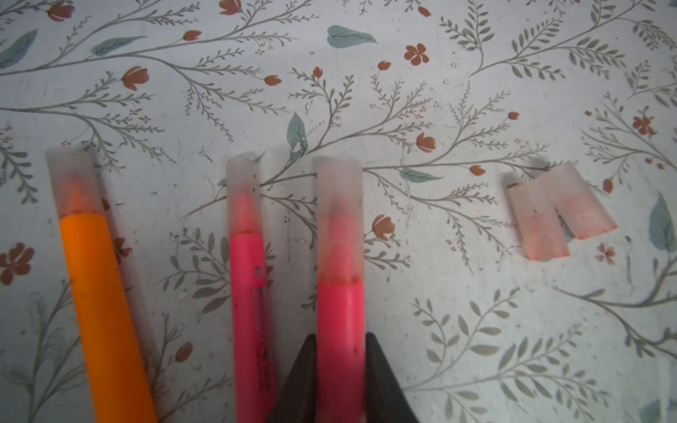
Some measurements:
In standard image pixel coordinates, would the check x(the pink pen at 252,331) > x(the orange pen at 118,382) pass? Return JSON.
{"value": "yes"}
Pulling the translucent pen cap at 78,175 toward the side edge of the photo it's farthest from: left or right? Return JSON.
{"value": "right"}
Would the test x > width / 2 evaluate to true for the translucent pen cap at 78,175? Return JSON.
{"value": "no"}
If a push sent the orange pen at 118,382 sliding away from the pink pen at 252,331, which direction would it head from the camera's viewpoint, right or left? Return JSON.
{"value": "left"}
